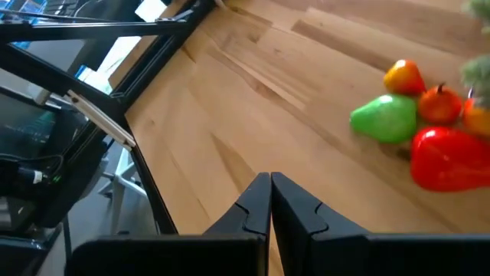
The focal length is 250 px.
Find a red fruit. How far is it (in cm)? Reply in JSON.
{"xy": [449, 165], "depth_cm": 19.0}
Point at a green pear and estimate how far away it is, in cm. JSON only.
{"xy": [383, 119], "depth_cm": 22.9}
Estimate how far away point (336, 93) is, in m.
0.286
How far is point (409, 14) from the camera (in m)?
0.277
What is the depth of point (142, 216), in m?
1.581
